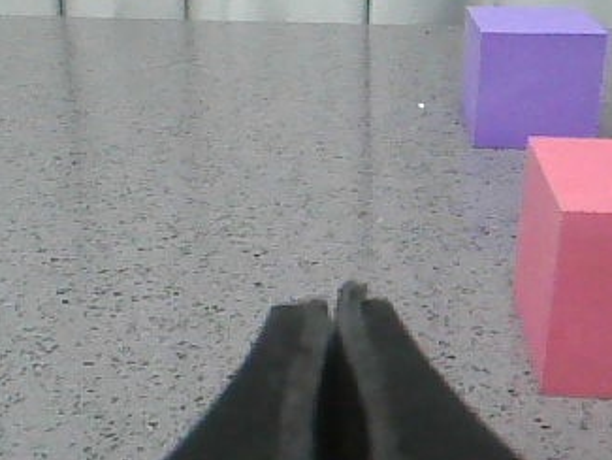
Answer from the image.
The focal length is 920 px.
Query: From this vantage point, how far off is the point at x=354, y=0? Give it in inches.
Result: Depth: 28 in.
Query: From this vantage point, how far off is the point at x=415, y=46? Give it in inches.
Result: Depth: 26 in.
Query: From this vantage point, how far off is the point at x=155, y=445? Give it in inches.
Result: Depth: 10 in.
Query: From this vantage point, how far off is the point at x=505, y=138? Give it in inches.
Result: Depth: 18 in.
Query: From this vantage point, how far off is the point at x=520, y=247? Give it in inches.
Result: Depth: 12 in.
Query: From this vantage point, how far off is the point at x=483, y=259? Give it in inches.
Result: Depth: 14 in.
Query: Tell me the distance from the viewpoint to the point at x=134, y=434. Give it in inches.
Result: I'd estimate 10 in.
